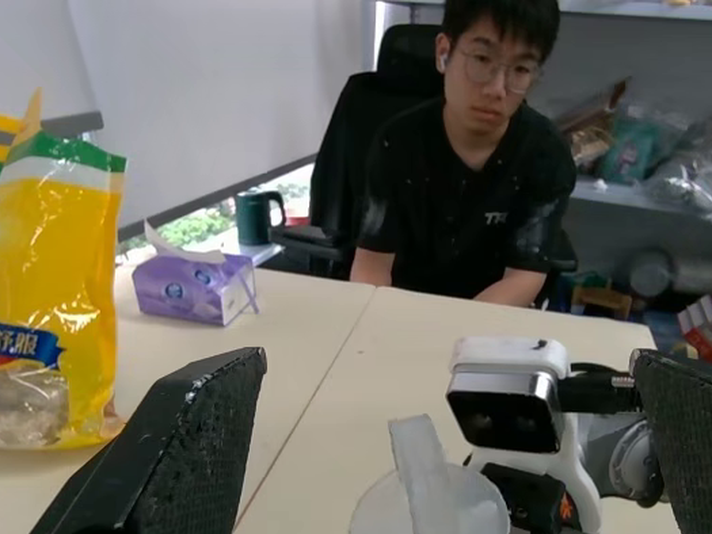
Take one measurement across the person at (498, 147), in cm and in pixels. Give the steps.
Real size ≈ 36.2 cm
Endpoints: (380, 129), (573, 159)
Size in pixels = √((573 - 380)² + (159 - 129)²) = 195 px
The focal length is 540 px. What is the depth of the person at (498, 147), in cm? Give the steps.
Distance from the camera = focal length · real size / size in pixels = 540 · 36.2 / 195 = 100.2 cm
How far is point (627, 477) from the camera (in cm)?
29.4
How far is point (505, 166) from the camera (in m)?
0.953
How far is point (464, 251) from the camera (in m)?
1.016
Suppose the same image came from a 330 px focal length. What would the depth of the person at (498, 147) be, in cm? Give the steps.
Distance from the camera = focal length · real size / size in pixels = 330 · 36.2 / 195 = 61.3 cm
